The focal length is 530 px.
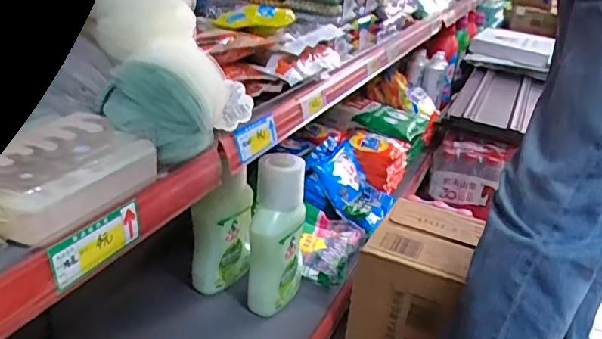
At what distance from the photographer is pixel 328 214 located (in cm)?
112.7

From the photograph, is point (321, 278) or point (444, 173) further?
point (444, 173)

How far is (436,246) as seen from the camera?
2.760 feet

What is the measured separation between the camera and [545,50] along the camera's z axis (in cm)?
207.4

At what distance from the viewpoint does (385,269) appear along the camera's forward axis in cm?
79.8

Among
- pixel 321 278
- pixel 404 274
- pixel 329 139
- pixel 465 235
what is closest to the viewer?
pixel 404 274

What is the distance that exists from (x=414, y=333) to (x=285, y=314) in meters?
0.220

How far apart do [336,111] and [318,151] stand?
0.303 meters

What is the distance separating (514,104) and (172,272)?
163.4cm

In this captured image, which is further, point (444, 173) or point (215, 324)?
point (444, 173)

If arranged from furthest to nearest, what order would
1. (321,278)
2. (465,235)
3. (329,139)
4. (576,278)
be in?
(329,139)
(321,278)
(465,235)
(576,278)

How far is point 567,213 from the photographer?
658 mm

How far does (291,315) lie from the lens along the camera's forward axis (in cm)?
91.2

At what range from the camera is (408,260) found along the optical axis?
802mm

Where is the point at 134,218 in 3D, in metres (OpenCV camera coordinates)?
(-0.140, 0.041, 0.444)

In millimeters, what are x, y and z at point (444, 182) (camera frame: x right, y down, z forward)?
(390, 36, 1442)

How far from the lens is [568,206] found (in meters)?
0.658

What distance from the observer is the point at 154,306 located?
0.868m

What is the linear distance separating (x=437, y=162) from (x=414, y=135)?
0.116 metres

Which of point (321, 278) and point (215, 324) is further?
point (321, 278)

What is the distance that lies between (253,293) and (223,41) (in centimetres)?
46.3

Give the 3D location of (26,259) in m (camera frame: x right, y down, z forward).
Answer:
(-0.189, 0.062, 0.366)

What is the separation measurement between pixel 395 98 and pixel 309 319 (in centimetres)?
85.3
